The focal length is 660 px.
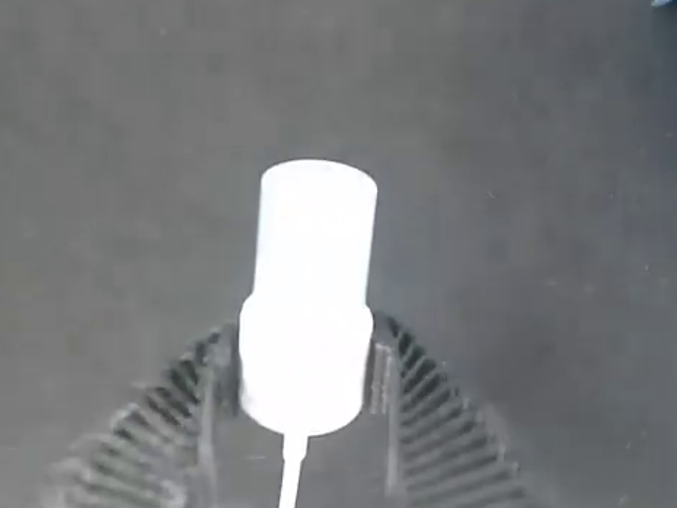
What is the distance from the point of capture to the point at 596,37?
212 millimetres

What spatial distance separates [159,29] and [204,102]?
0.03 meters

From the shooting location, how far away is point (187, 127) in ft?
0.69

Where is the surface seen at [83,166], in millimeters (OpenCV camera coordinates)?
(-81, -28, 210)

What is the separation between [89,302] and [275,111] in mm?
88

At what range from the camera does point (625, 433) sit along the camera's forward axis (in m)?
0.24

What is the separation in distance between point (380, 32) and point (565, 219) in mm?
87

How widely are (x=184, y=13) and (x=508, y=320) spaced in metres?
0.15

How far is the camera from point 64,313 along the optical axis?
0.22 metres

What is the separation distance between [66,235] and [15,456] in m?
0.08

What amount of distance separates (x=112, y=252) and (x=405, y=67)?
112 millimetres

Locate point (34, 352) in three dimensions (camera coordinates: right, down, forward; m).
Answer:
(-0.101, 0.033, 0.221)

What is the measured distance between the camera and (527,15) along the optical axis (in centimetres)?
20.9

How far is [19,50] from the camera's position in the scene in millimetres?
201

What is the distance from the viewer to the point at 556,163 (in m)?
0.22

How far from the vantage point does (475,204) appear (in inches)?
8.70

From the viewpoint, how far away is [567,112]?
21.7 centimetres

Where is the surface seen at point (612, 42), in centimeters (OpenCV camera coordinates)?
(8.8, -6.8, 21.3)
